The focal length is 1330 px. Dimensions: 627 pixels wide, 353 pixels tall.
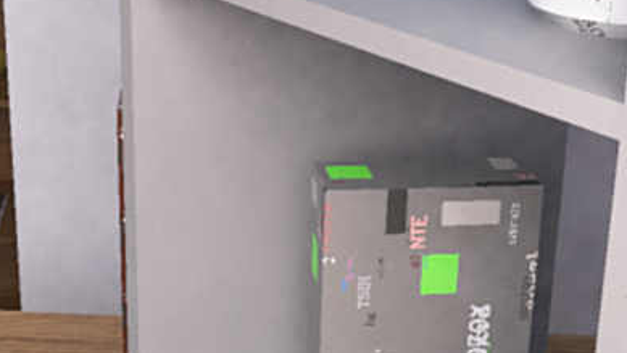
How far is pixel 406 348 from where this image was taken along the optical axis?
0.607 m

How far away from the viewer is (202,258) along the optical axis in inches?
24.75

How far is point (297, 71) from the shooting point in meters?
0.630

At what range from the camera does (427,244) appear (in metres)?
0.590

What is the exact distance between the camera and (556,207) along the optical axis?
775 millimetres

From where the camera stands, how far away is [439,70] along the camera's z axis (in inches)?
16.27

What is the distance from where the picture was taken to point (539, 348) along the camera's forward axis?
2.638 feet

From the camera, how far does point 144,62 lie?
57.8 cm
